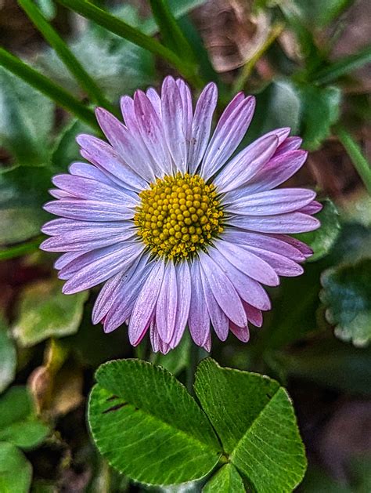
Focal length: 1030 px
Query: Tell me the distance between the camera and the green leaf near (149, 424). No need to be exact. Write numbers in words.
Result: nine centimetres
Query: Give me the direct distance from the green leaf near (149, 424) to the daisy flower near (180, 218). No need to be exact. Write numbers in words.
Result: two centimetres
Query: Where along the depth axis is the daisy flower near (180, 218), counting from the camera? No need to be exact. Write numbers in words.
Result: nine centimetres
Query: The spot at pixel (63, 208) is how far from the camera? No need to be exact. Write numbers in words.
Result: nine centimetres
